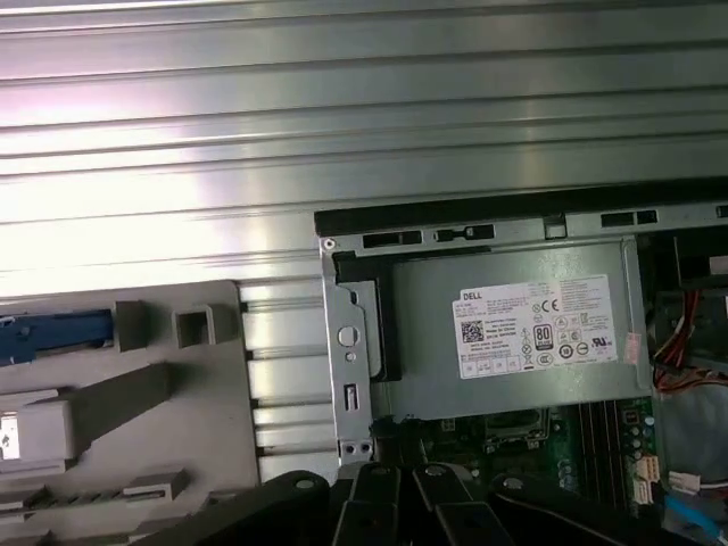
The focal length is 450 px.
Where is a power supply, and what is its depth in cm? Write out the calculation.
Position in the image: (512, 330)
Opposite edges: (399, 340), (641, 315)
Size in the image = sqrt((641 - 399)**2 + (340 - 315)**2) = 243 px
Physical size ~ 11.9 cm
Depth = focal length * physical size / size in the image = 450 * 11.9 / 243 = 22.0 cm
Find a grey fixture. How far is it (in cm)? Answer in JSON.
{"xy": [171, 399], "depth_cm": 35.5}
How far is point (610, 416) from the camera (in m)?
0.354
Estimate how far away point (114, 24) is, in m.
0.369
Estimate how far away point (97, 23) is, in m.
0.369
